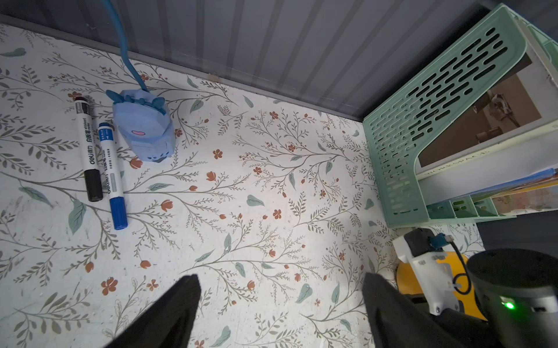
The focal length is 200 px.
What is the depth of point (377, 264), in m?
0.38
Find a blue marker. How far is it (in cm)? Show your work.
Pixel: (105, 128)
Edge pixels: (104, 122), (121, 229)
Apparent size = √((121 − 104)² + (229 − 122)²) = 108 px
Physical size ≈ 14.0 cm
Distance from the camera = focal length × physical size / apparent size = 200 × 14.0 / 108 = 25.9 cm
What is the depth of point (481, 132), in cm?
28.5
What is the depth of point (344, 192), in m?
0.40
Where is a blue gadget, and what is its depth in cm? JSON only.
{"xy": [142, 119], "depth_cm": 21.9}
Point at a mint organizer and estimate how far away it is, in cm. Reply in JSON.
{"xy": [429, 103], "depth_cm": 35.2}
